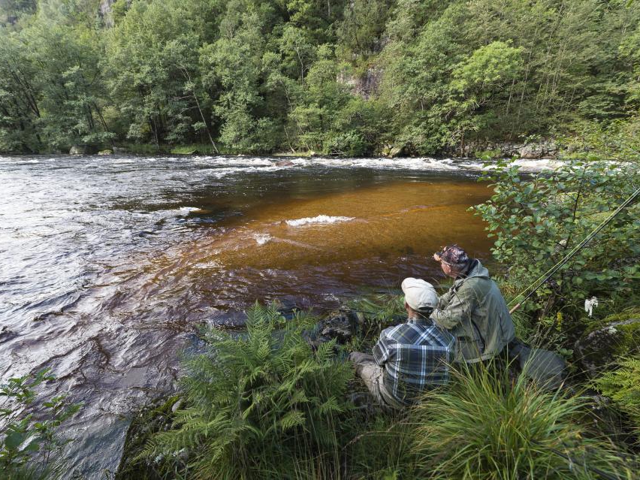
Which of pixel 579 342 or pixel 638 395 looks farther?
pixel 579 342

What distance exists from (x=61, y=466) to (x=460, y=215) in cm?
982

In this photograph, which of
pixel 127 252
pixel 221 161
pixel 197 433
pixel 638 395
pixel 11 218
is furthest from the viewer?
pixel 221 161

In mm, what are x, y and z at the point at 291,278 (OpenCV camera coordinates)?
(-602, 765, 5274)

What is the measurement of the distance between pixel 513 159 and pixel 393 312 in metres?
2.36

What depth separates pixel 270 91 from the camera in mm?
32508

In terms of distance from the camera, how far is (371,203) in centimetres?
1066

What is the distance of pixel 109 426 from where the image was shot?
240 centimetres

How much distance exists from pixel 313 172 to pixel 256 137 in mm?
15065

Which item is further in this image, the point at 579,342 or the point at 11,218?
the point at 11,218

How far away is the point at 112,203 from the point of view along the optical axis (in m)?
9.99

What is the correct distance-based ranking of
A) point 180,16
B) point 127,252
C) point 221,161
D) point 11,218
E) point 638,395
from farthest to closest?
point 180,16, point 221,161, point 11,218, point 127,252, point 638,395

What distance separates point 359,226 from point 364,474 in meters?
6.77

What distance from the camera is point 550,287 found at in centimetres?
322

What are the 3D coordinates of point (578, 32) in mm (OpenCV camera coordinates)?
(21885, -17643, 23667)

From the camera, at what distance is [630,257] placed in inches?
123

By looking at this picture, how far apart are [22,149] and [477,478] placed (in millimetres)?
48226

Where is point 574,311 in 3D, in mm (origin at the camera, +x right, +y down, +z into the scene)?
(2878, 812, 3165)

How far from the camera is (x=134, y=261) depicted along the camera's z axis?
5.58m

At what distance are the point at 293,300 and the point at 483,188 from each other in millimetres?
12087

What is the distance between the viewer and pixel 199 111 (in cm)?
3451

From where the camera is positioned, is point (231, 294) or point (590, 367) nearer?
point (590, 367)

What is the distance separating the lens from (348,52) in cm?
3729
